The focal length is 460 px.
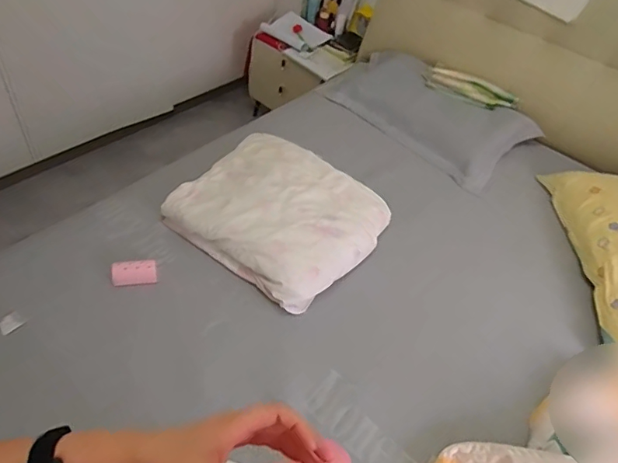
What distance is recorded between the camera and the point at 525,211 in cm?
150.1

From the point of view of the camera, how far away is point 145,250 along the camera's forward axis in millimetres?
1173

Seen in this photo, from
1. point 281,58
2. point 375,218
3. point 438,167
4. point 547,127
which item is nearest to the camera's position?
point 375,218

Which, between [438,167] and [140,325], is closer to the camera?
[140,325]

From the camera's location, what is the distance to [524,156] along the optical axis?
1690 mm

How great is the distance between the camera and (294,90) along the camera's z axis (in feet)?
7.06

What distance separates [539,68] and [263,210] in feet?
3.80

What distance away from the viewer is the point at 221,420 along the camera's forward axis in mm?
384

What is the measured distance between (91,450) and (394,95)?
5.067ft

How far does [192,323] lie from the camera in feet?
3.49

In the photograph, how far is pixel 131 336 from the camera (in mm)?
1031

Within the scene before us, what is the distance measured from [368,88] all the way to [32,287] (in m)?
1.29

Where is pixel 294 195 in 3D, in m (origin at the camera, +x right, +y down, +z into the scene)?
(-0.040, -0.097, 1.240)

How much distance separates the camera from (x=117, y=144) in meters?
1.99

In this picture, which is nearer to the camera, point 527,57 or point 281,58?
point 527,57

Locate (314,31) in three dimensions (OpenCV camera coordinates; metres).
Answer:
(0.023, -0.887, 2.060)

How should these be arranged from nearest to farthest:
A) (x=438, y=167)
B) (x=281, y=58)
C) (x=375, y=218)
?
(x=375, y=218) < (x=438, y=167) < (x=281, y=58)

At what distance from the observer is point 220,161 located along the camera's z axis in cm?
134.1

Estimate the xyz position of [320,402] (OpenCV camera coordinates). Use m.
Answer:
(0.024, 0.363, 0.986)

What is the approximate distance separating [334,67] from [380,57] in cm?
24.7

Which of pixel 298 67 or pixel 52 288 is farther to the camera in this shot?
pixel 298 67

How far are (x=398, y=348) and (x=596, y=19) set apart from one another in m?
1.24

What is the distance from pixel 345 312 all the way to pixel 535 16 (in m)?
1.23
